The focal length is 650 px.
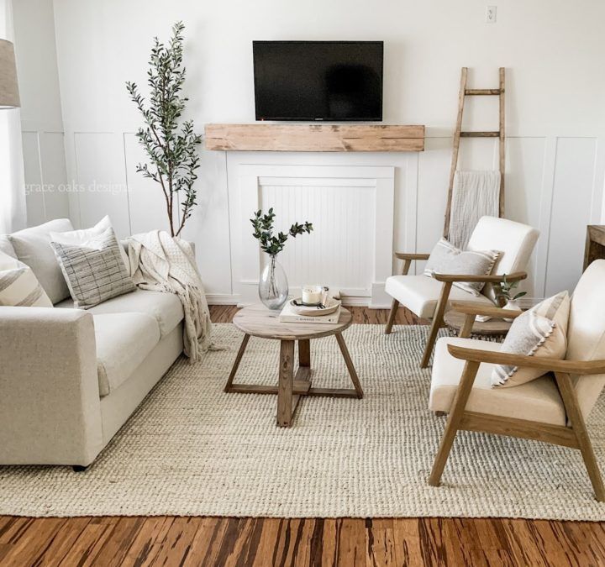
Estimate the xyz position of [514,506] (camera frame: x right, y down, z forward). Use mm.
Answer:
(764, 802, 2338)

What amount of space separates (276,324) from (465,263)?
1.28 metres

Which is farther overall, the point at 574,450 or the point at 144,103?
the point at 144,103

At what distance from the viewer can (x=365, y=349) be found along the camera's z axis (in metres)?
3.99

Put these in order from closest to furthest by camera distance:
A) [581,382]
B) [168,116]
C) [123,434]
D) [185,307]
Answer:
[581,382]
[123,434]
[185,307]
[168,116]

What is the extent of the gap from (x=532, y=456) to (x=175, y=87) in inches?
134

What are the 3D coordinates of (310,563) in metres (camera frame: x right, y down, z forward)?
(0.03, 0.88, 2.05)

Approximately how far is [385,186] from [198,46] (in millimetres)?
1696

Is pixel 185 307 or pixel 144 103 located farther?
pixel 144 103

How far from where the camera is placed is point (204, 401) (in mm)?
3230

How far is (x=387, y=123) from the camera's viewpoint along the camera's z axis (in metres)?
4.71

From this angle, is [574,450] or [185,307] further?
[185,307]

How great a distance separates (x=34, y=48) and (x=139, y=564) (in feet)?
12.3

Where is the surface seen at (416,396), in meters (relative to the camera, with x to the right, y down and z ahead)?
(0.58, 0.57, 3.28)

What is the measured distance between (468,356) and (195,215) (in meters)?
3.14

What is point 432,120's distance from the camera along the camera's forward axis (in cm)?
468

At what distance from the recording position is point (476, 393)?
2389 millimetres

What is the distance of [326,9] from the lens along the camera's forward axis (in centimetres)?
458

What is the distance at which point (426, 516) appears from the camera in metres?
2.28

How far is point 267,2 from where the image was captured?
4.61 m

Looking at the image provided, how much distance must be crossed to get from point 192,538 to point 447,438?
977 mm

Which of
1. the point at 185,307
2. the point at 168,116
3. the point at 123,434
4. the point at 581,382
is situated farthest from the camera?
the point at 168,116

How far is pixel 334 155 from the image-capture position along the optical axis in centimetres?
479
